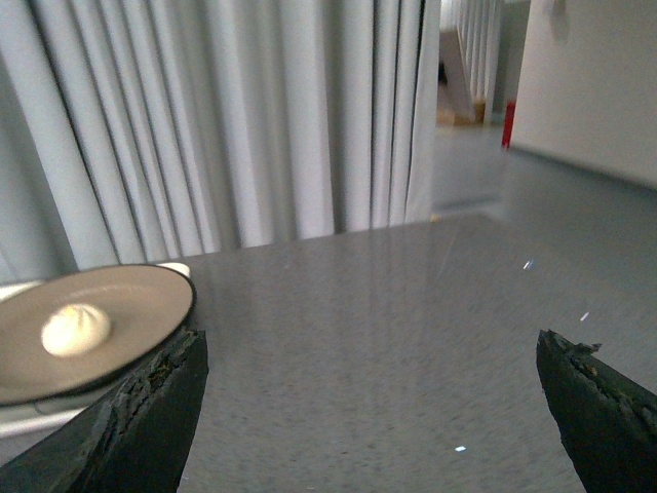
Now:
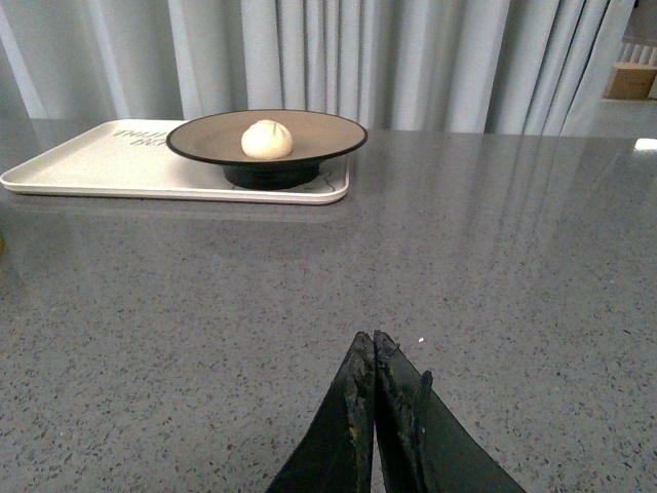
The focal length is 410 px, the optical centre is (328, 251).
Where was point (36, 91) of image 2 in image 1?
out of view
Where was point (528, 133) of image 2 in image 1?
[375, 224]
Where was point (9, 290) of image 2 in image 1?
out of view
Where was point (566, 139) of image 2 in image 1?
[410, 227]
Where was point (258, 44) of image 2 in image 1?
[67, 188]
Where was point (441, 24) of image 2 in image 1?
[267, 140]
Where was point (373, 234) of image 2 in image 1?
[208, 444]
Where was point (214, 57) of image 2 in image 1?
[15, 208]
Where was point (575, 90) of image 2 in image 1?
[407, 182]
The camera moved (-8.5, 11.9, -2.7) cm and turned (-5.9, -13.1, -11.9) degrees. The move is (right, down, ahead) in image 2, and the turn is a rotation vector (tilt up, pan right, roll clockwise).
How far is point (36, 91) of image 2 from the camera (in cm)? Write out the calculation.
In image 1: out of view, so can't triangulate
Depth by eye ≈ 68.4 cm
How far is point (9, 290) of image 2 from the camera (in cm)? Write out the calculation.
In image 1: out of view, so can't triangulate
Depth by eye ≈ 29.5 cm
